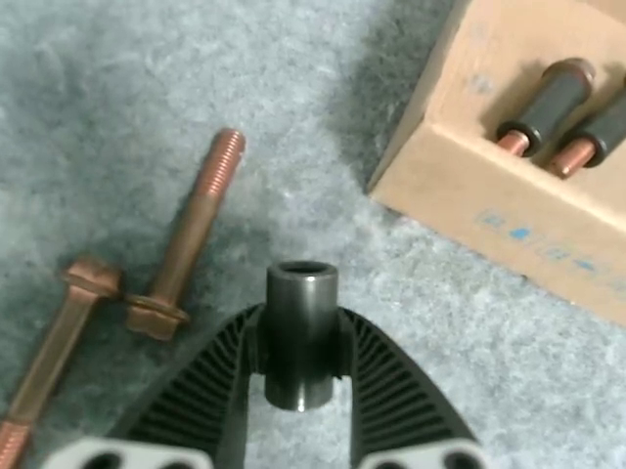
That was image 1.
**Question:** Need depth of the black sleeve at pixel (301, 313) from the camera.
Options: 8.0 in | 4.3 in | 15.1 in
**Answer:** 4.3 in

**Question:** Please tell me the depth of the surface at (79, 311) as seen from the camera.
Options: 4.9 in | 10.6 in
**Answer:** 4.9 in

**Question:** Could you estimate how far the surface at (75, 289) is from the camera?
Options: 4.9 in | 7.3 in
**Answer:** 4.9 in

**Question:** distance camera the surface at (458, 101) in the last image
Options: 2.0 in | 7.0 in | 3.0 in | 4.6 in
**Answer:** 7.0 in

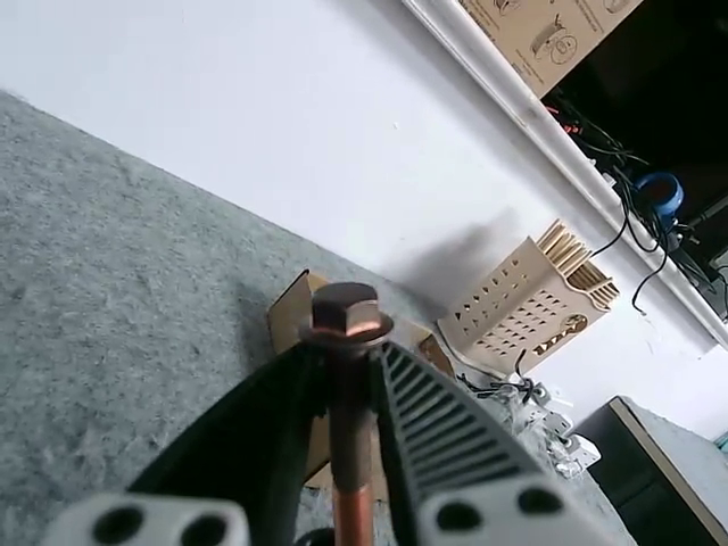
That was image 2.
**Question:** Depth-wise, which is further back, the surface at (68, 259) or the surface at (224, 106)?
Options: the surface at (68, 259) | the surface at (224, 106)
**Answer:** the surface at (224, 106)

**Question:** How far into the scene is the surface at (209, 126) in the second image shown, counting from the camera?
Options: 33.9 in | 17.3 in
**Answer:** 17.3 in

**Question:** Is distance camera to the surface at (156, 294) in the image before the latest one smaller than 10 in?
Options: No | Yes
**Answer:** Yes

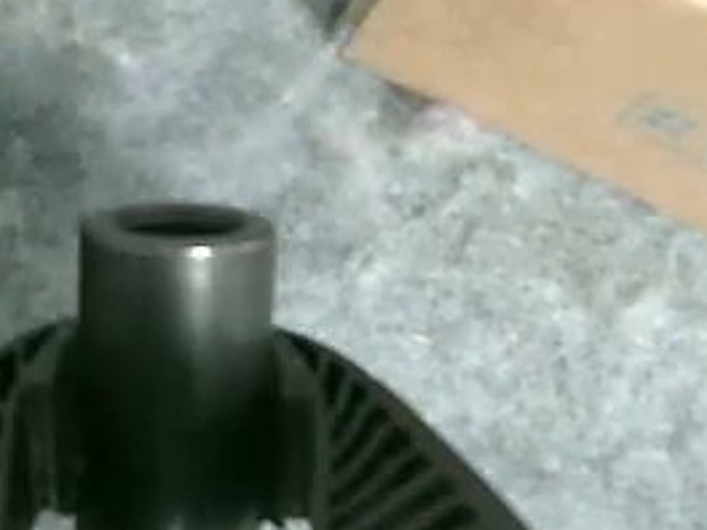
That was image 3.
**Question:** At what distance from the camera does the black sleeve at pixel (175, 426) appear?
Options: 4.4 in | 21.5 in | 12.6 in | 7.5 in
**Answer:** 4.4 in

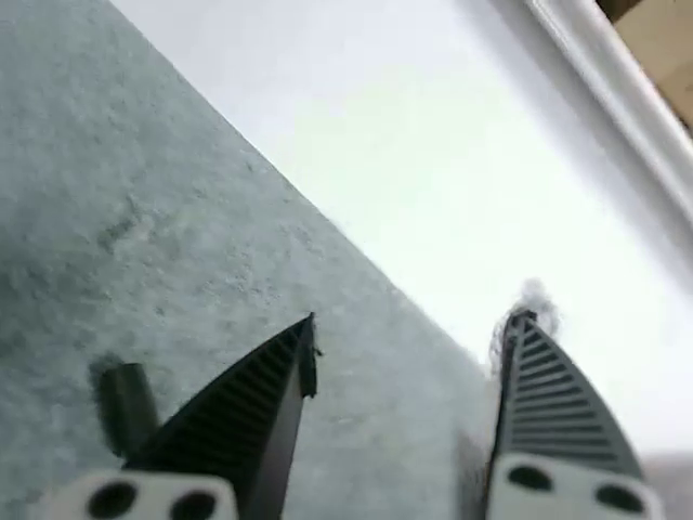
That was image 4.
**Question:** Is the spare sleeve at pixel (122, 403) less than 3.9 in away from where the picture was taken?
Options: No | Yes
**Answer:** No

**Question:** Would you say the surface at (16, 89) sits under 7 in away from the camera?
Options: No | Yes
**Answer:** No

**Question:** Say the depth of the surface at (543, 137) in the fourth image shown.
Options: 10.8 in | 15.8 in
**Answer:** 15.8 in

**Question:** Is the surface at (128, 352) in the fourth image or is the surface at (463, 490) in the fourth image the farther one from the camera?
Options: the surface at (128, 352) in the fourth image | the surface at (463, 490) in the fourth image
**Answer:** the surface at (463, 490) in the fourth image

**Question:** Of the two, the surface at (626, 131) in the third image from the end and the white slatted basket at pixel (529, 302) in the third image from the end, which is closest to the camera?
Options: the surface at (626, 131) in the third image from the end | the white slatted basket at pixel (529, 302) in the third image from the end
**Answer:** the white slatted basket at pixel (529, 302) in the third image from the end

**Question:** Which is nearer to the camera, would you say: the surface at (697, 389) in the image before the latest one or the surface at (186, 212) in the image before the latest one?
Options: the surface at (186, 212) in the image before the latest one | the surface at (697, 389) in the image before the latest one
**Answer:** the surface at (186, 212) in the image before the latest one

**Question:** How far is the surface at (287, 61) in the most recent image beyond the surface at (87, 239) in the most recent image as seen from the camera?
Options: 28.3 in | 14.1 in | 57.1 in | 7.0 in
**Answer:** 7.0 in

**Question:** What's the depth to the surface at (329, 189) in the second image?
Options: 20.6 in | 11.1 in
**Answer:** 20.6 in

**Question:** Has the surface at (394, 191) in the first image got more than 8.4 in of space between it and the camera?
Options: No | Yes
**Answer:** No

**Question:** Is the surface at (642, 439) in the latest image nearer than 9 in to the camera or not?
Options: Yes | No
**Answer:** No

